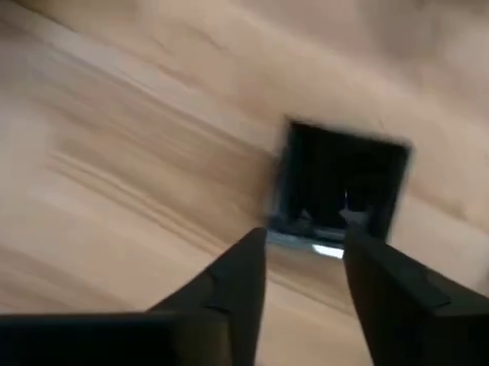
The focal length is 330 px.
Centering the tool tip on the small black dish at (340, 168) calls for a sideways translation of 22 millimeters right.
Measured along the approach axis, the fingertips are short of the small black dish by 67 millimeters.
